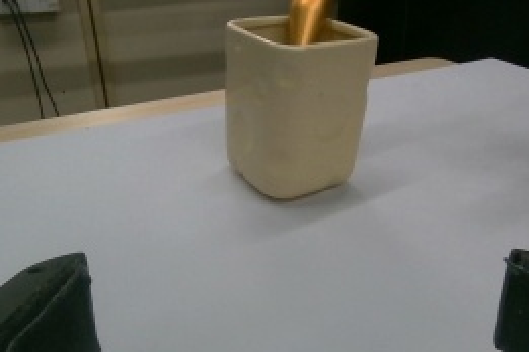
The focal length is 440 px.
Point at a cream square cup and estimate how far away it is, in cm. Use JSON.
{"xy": [294, 83], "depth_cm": 26.2}
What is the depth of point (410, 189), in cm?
34.2
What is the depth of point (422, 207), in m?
0.32
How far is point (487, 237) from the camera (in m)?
0.29
